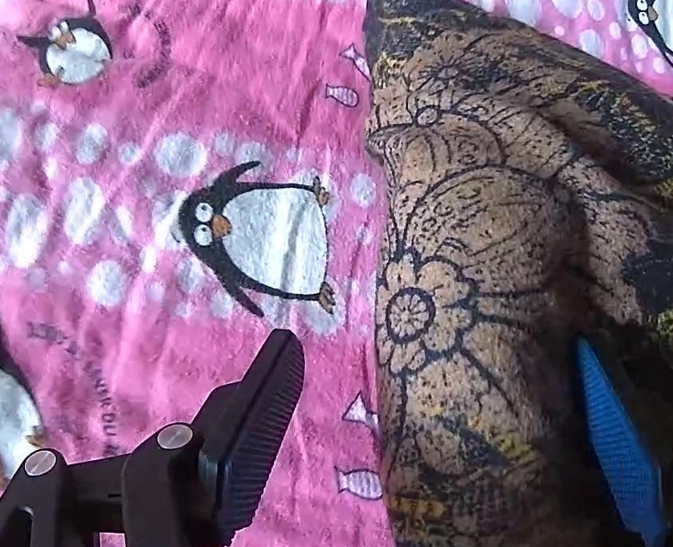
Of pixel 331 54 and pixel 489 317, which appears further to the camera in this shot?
pixel 331 54

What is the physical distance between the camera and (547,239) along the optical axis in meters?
0.102

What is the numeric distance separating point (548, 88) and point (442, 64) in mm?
31

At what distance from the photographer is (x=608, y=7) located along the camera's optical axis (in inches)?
7.30

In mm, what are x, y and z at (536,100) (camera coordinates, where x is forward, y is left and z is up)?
(121, -53, 47)

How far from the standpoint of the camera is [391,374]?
110 millimetres

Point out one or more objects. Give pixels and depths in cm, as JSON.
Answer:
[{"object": "pink penguin blanket", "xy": [120, 116], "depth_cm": 16.3}]

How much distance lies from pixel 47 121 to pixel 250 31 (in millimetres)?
90

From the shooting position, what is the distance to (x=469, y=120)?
11.3cm

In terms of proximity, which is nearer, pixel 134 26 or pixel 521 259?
pixel 521 259

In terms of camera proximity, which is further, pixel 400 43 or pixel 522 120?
pixel 400 43

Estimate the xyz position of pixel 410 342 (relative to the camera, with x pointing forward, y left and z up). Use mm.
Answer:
(106, -16, -15)

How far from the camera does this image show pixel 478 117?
0.111m

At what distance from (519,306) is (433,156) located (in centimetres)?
4.1

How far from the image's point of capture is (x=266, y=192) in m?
0.166

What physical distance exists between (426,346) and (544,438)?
0.031 meters

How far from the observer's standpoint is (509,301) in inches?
3.76

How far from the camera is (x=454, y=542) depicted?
8.6 centimetres
